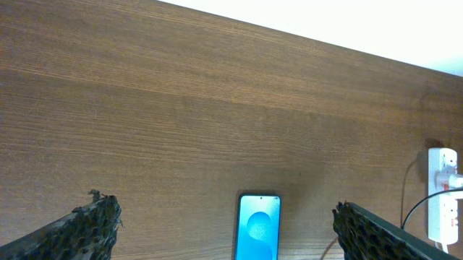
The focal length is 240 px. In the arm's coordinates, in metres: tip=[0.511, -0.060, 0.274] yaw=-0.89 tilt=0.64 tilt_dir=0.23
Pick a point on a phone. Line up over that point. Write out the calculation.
Phone: at (257, 227)
Going straight down, the gripper lands at: (174, 171)
Offset right in the image: about 0.139 m
Offset up in the image: about -0.093 m
Image right, in the arm's axes = (cos(yaw), sin(yaw)) = (cos(-0.89), sin(-0.89)) = (0.629, -0.777)
Image up, in the arm's axes = (-sin(yaw), cos(yaw)) = (0.777, 0.629)
Move = offset right * image right + offset up * image up = 0.139 * (0.629, -0.777) + (-0.093) * (0.777, 0.629) = (0.015, -0.167) m
Target = tip + move = (0.511, -0.060) + (0.015, -0.167) = (0.526, -0.227) m
Length of the move = sqrt(0.015^2 + (-0.167)^2) = 0.168 m
Lined up to begin with (within 0.02 m)? 0.168 >= 0.02, so no
